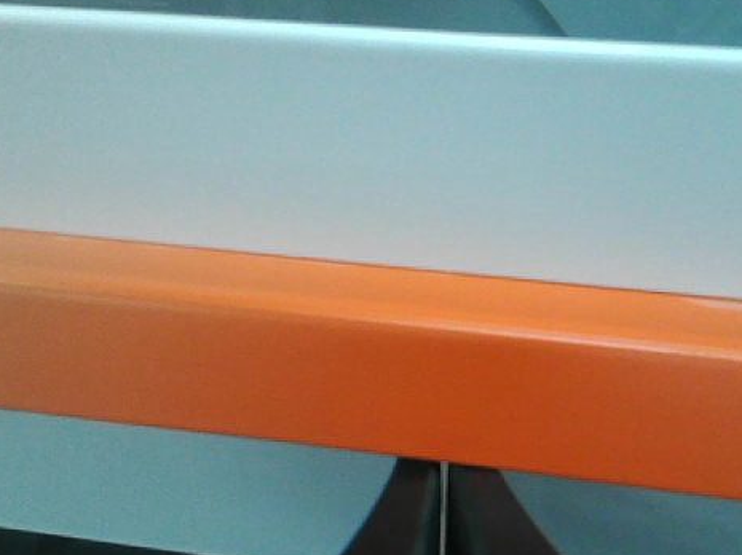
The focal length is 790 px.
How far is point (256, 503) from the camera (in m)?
0.200
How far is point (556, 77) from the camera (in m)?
0.111
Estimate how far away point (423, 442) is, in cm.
10.8
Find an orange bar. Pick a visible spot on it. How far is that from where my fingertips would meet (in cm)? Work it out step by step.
Where the fingertips would meet: at (442, 505), depth ≈ 12.0 cm
Orange bar: at (441, 383), depth ≈ 10.6 cm
Ahead = object depth - fingertip depth = 10.6 - 12.0 = -1.4 cm
Right of the fingertips ≈ 0.0 cm
Down from the fingertips ≈ -2.0 cm
Straight-line distance = sqrt(ahead^2 + right^2 + down^2) = sqrt((-1.4)^2 + 0.0^2 + (-2.0)^2) = 2.4 cm
